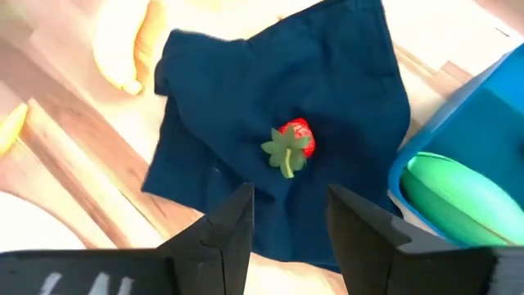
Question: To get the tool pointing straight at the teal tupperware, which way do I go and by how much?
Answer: Right: 6.2 in, then up: 0.0 in.

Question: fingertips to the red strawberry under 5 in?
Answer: Yes.

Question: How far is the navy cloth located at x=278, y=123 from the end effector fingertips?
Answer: 4.6 in.

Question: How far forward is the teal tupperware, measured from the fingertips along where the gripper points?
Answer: 4.3 in.

